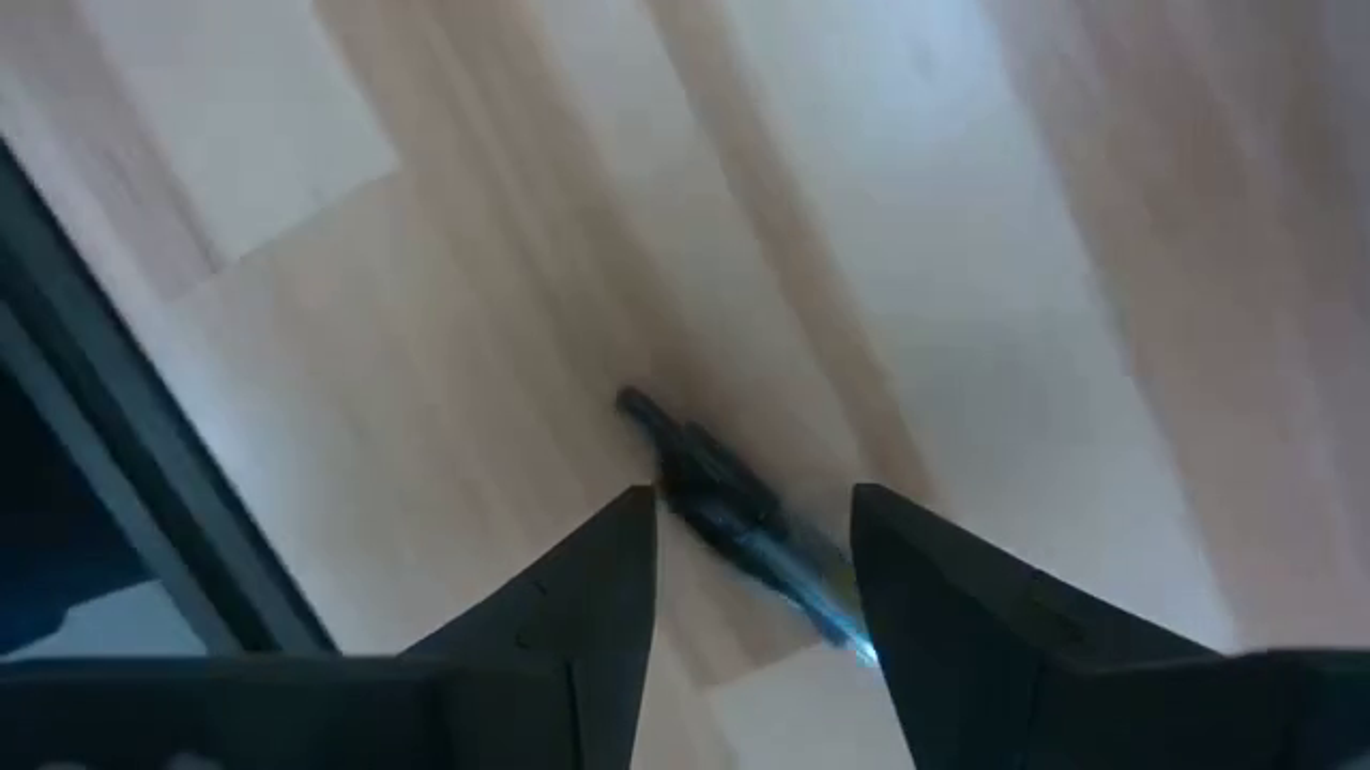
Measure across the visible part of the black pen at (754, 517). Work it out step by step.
True span ≈ 1.4 cm
Edges: (722, 554), (776, 494)
Span in the image = √((776 - 722)² + (554 - 494)²) = 81 px
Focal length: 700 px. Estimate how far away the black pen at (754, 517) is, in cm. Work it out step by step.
Depth = focal length × true span / span in the image = 700 × 1.4 / 81 = 12.1 cm
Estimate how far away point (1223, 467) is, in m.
0.109
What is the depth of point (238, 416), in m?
0.112
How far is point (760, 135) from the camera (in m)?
0.102
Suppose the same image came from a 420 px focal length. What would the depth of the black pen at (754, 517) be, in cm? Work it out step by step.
Depth = focal length × true span / span in the image = 420 × 1.4 / 81 = 7.3 cm
